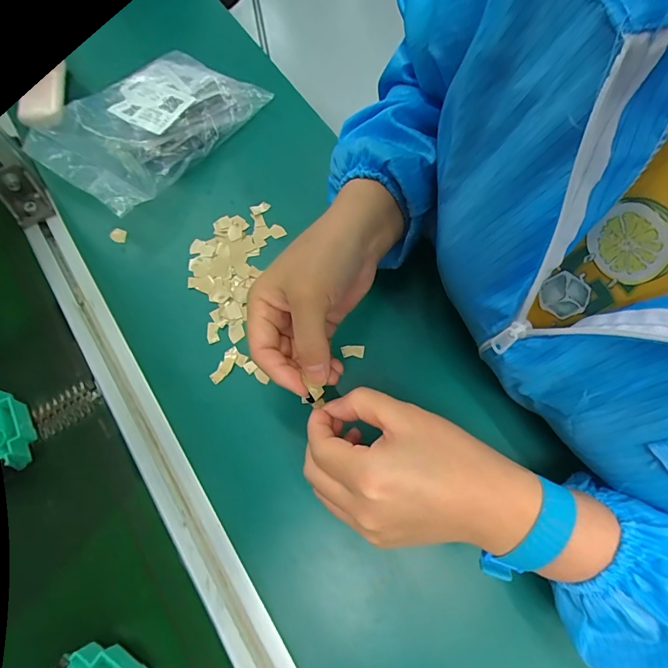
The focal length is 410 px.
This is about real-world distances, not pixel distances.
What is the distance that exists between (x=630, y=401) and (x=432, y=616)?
218 millimetres

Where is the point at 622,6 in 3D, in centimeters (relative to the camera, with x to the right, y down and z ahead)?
(10.5, -11.9, 15.0)

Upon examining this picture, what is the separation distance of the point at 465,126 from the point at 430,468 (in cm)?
20.1

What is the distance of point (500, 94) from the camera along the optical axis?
8.89 inches

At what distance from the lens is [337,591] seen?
1.056ft

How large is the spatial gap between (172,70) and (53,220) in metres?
0.200

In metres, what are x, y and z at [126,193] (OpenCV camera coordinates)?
(-0.196, -0.133, 0.392)

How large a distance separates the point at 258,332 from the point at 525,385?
18.1cm

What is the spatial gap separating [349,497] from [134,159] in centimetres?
38.4

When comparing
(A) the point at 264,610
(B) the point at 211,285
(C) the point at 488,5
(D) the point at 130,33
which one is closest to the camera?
(C) the point at 488,5

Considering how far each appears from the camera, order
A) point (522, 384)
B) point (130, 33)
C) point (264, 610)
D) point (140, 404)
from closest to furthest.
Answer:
point (522, 384) < point (264, 610) < point (140, 404) < point (130, 33)

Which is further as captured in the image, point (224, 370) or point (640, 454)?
point (224, 370)

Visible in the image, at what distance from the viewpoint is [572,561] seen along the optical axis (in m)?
0.238

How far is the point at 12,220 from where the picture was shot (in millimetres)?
409

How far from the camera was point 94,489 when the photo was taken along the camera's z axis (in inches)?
13.53

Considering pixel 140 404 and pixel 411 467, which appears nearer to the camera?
pixel 411 467

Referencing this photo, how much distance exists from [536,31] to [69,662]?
1.502 feet

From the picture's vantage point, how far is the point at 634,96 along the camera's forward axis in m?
0.161

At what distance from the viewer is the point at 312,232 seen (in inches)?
11.22

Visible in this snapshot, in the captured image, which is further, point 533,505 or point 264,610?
point 264,610

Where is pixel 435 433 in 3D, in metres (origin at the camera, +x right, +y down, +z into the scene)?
(0.059, 0.058, 0.241)

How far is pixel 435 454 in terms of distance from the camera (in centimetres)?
23.2

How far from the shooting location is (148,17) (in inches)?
16.10
